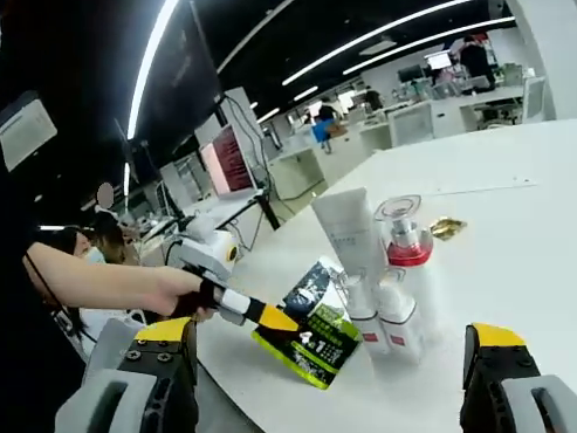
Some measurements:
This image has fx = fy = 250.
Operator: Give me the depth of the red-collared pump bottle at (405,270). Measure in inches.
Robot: roughly 7.3 inches
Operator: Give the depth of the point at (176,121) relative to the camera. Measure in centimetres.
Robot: roughly 91.5 centimetres
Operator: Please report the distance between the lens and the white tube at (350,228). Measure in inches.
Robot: roughly 8.6 inches
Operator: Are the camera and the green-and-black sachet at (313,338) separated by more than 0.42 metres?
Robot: no
